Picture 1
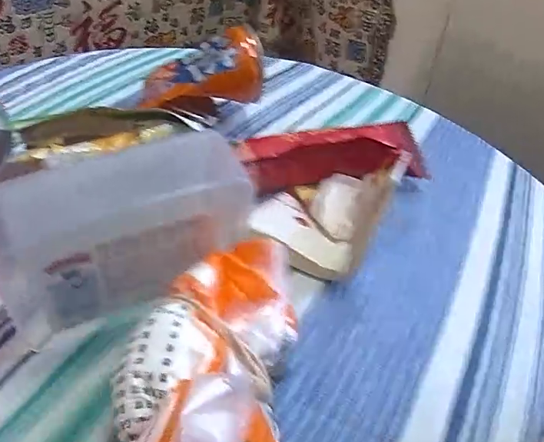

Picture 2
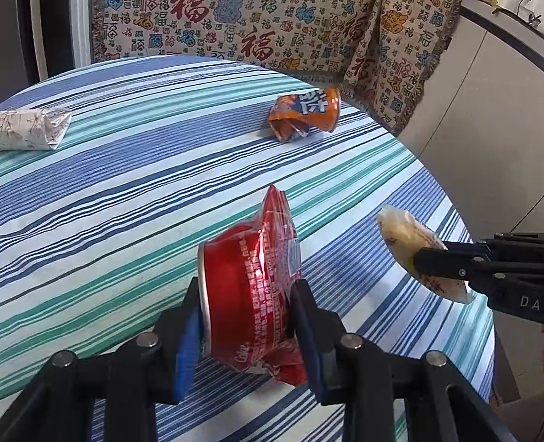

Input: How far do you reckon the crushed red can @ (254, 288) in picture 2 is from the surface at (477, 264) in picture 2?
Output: roughly 13.4 cm
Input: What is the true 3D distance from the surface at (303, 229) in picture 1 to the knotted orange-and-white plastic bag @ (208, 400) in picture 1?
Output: roughly 11.9 cm
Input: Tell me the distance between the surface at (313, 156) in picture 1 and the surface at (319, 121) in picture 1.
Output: roughly 10.0 cm
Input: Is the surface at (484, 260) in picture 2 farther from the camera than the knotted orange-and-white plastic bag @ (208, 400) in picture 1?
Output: yes
